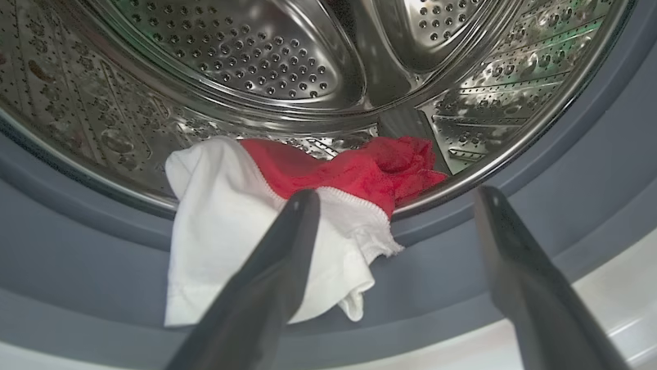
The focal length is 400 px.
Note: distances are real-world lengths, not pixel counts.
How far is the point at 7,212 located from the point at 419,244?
0.19m

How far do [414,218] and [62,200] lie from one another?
0.18 metres

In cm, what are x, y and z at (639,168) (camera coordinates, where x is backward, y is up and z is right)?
(-13.5, 0.6, 11.9)

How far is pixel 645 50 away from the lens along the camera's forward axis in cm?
13.1

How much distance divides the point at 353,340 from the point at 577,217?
0.12 m

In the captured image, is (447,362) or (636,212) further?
(447,362)

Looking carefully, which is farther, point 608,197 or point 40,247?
point 40,247

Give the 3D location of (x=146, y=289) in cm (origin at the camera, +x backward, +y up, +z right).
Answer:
(-20.5, -4.9, -8.5)

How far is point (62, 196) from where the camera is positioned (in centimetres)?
21.5

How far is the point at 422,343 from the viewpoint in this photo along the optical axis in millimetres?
190

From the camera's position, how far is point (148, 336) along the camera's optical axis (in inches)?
7.48

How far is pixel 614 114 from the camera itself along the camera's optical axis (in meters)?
0.15

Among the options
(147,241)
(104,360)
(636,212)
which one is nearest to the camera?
(636,212)

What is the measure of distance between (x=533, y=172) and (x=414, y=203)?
67 millimetres

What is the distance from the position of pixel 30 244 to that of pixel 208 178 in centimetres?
7.6

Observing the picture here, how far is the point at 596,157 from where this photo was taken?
0.15 metres

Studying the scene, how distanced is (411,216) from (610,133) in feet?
0.36

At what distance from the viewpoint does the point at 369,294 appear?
0.665 feet

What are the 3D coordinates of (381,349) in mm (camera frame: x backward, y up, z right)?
(-191, -78, 25)

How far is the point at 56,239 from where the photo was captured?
0.654 ft

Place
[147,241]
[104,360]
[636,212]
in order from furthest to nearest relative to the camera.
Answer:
[147,241]
[104,360]
[636,212]

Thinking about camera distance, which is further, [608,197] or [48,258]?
[48,258]

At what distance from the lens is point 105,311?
7.47 inches
